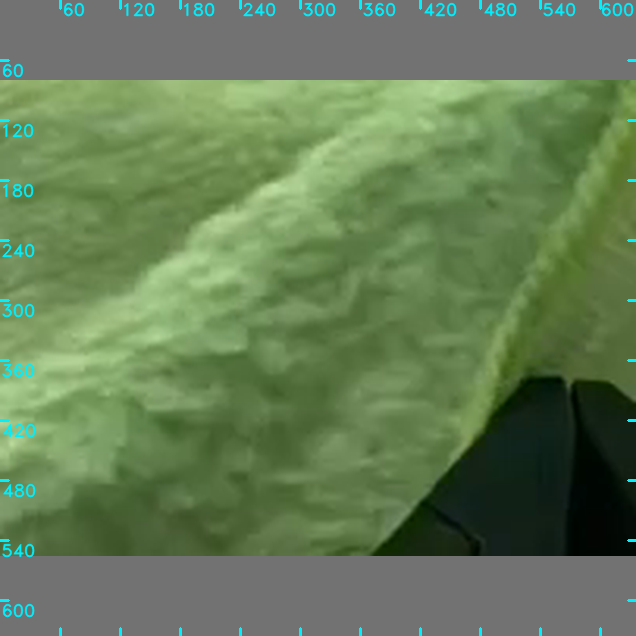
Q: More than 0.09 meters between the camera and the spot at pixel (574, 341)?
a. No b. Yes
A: b
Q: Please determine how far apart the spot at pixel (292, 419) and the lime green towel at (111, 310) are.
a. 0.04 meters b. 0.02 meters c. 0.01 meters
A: b
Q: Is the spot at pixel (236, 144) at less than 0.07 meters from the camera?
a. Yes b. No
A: b
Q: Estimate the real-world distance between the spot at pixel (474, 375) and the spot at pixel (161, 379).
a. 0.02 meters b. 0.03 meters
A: b
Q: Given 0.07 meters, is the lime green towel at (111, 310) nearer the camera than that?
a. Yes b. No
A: b
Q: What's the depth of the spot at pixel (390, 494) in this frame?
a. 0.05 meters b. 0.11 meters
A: b
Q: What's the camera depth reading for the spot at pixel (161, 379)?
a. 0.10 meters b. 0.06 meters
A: a
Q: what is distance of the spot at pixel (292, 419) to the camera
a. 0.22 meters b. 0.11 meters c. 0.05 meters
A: b
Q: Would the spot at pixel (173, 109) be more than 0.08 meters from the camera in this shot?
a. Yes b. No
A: a
